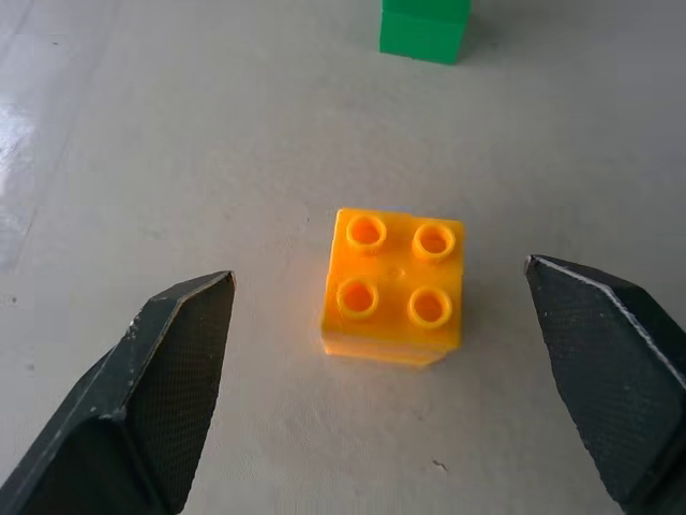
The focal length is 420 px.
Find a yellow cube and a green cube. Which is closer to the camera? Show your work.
Yellow cube: at (396, 297), depth ≈ 9.8 cm
Green cube: at (426, 26), depth ≈ 15.7 cm
Depths: 9.8 < 15.7
Closer: yellow cube
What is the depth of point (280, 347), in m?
0.128
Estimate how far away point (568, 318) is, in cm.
8.4
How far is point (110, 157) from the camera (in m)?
0.155
